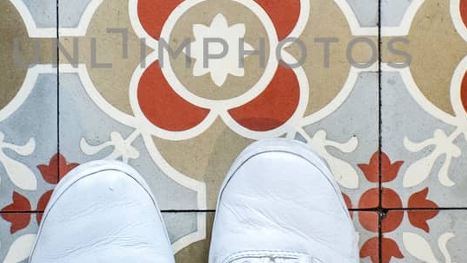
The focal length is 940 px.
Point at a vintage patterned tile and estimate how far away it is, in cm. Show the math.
Location: (216, 36)
Edges: (59, 61), (374, 9)
Apparent size = √((374 - 59)² + (61 - 9)²) = 319 px
Actual size ≈ 21.5 cm
Distance from the camera = focal length × actual size / apparent size = 940 × 21.5 / 319 = 63.4 cm
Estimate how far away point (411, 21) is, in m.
0.630
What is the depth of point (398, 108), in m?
0.630
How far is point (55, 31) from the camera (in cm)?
62.7
